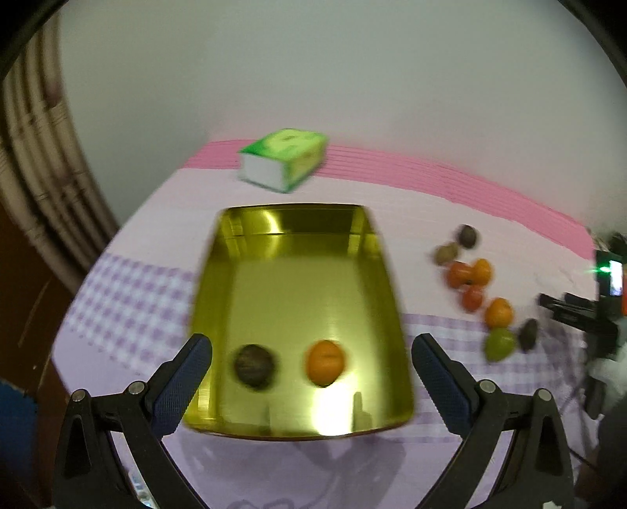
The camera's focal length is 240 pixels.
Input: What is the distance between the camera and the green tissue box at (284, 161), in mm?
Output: around 325 millimetres
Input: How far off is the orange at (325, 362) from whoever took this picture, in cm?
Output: around 18.2 centimetres
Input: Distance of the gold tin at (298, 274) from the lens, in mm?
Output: around 269 millimetres
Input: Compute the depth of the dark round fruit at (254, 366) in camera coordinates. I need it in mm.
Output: around 179 millimetres
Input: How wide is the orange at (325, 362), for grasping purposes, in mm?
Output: around 38 millimetres
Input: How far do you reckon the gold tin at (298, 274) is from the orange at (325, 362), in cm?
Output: around 11.4 centimetres
